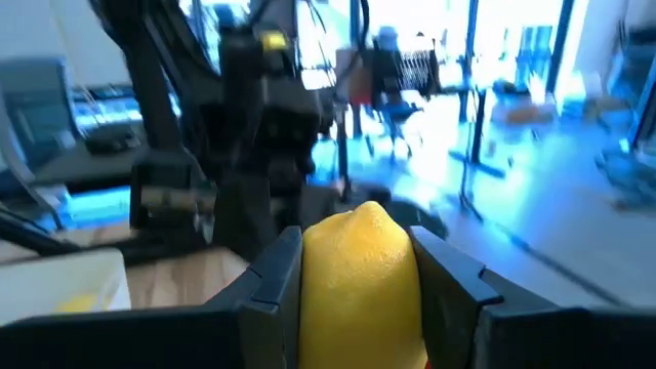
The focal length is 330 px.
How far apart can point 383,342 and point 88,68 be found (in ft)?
10.15

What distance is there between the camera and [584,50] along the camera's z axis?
14.271 feet

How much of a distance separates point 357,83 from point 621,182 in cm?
243.4

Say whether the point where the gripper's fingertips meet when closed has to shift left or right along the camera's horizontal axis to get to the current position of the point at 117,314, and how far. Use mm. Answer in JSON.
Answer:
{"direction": "left", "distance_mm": 34}

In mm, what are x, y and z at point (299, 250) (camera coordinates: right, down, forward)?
(-9, 17, 88)

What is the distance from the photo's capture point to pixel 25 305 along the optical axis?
0.43m

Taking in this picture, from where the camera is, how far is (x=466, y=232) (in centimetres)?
223.0

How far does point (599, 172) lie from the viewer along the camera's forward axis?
301.7cm

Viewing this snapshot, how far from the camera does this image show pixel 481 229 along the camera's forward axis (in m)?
2.26

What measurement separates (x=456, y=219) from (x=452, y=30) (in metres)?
2.52

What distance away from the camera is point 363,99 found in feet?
7.74

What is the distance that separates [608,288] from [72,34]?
12.054 ft

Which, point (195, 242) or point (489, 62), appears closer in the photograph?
point (195, 242)

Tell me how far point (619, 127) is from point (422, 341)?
17.869ft

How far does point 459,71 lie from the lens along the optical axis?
4.07 metres

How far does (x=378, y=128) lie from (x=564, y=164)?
73.57 inches

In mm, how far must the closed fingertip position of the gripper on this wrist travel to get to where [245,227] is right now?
113

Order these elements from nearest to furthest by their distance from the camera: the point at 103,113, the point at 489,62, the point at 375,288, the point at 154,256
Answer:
the point at 375,288 → the point at 154,256 → the point at 103,113 → the point at 489,62

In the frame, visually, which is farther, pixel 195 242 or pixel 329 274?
pixel 195 242

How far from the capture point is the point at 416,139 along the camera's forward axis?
12.690ft

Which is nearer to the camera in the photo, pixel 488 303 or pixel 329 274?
pixel 488 303

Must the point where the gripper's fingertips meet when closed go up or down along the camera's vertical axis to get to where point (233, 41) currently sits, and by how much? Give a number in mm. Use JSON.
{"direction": "up", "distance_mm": 132}

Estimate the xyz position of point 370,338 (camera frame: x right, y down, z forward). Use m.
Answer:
(0.009, 0.037, 0.079)

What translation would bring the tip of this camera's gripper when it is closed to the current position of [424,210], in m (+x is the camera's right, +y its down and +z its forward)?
(0.130, 0.020, 0.407)

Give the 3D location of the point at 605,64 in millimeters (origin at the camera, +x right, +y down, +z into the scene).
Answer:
(3643, -1639, 4418)

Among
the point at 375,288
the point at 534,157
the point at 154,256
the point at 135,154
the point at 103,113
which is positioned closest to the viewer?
the point at 375,288

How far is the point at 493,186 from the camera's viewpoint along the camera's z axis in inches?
112.26
